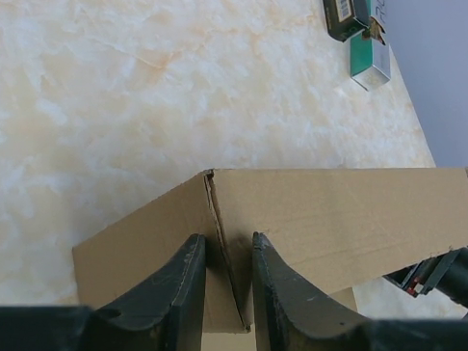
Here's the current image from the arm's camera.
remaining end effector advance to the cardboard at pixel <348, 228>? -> It's 1.2 in.
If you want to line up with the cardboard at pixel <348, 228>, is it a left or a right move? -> Right, no doubt.
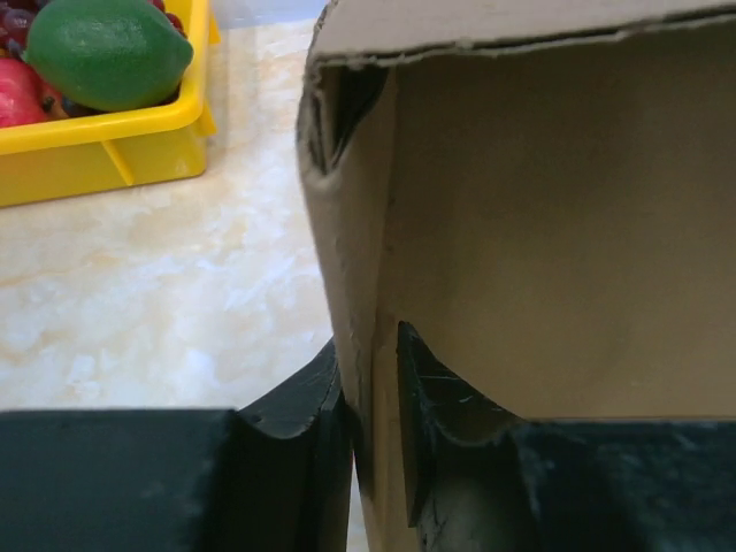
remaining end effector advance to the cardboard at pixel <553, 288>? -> It's 1.0 in.
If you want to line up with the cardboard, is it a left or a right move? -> Right, no doubt.
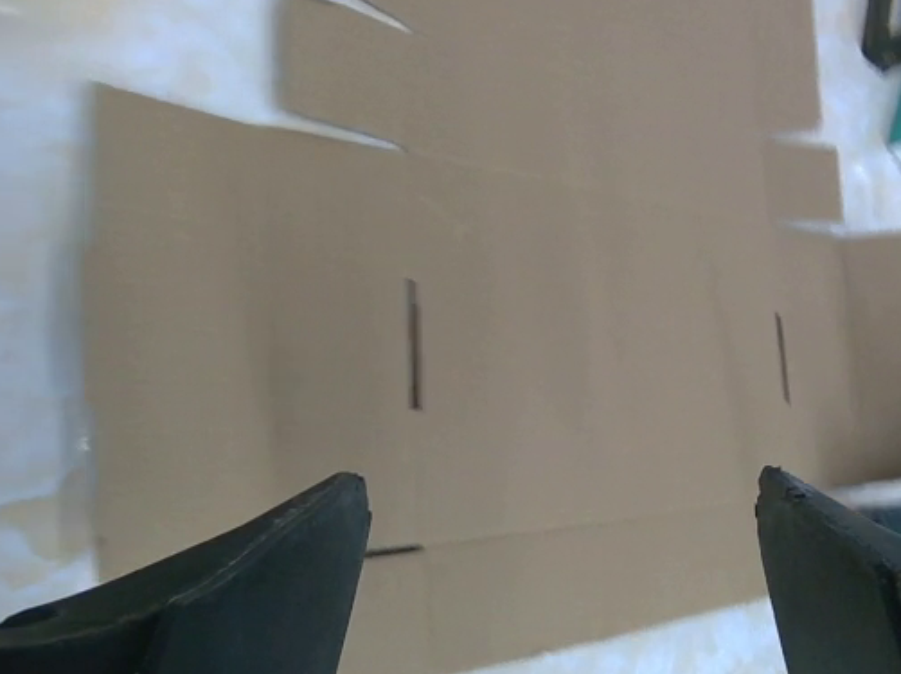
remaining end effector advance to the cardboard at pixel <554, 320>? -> It's 7.6 in.
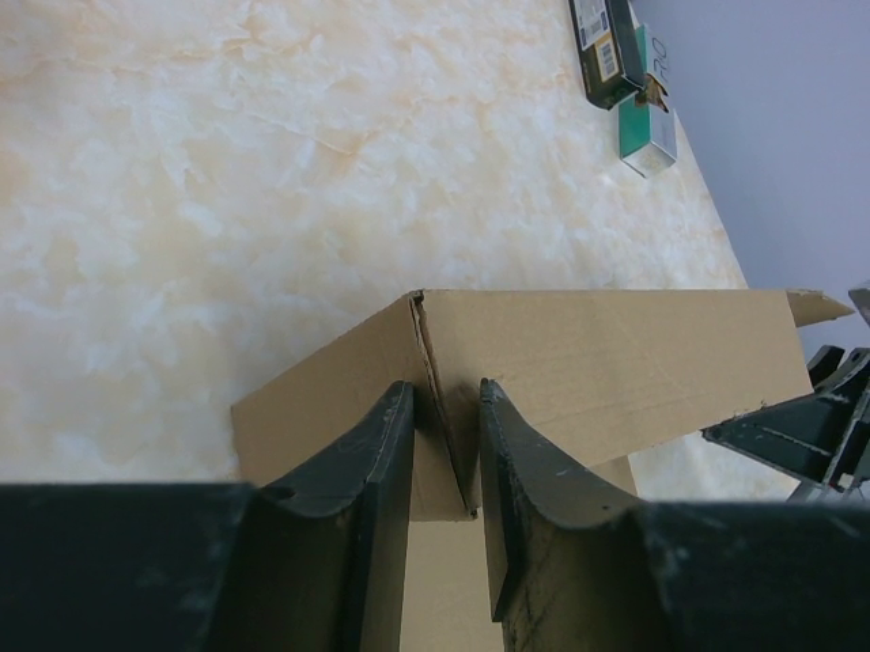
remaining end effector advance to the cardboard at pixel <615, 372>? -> It's 1.2 in.
